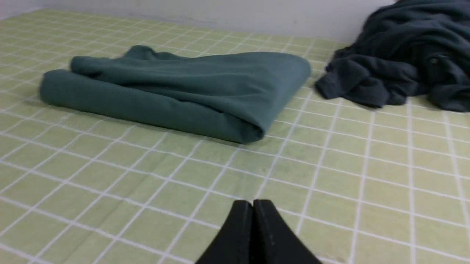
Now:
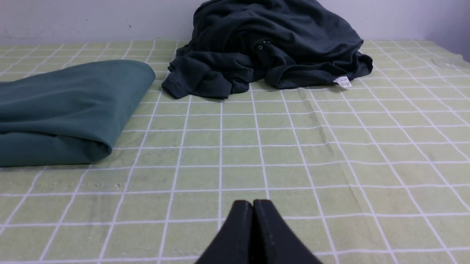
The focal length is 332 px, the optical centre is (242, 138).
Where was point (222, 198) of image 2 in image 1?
[361, 210]
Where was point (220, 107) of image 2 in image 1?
[371, 116]
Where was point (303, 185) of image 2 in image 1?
[456, 221]
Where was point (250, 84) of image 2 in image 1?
[409, 98]
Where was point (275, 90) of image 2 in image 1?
[438, 110]
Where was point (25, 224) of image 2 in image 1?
[185, 181]
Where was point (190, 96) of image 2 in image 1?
[340, 99]
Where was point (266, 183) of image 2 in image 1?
[412, 207]
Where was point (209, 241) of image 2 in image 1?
[341, 248]
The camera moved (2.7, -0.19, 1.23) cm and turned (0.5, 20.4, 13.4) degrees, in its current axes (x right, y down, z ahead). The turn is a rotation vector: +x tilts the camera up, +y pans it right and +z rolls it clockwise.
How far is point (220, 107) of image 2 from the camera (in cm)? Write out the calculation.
Same point in image 1: (371, 116)
Lens distortion: small
With the camera's turn undone = (371, 116) rotated by (-0.5, -20.4, -13.4) degrees = (240, 106)
Shift in x = 240 - 220 = 20 px
Pixels from centre = 240 - 242 = -2 px
Depth = (focal length * move right - pixels from centre * move ahead) / shift = (332 * 2.7 - (-2) * 1.23) / 20 = (896.4 - (-2.46)) / 20 = 898.86 / 20 = 44.9 cm
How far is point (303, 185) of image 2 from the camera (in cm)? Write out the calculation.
Same point in image 1: (456, 221)
Lens distortion: small
With the camera's turn undone = (456, 221) rotated by (-0.5, -20.4, -13.4) degrees = (327, 180)
Shift in x = 327 - 303 = 24 px
Pixels from centre = 327 - 242 = 85 px
Depth = (focal length * move right - pixels from centre * move ahead) / shift = (332 * 2.7 - 85 * 1.23) / 24 = (896.4 - 104.55) / 24 = 791.85 / 24 = 33.0 cm
